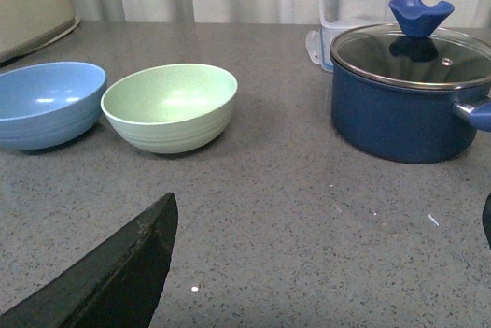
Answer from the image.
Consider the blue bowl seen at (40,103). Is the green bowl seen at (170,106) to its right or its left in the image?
Right.
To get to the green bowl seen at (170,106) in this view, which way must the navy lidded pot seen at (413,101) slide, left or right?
Left.
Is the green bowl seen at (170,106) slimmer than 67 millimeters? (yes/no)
No.
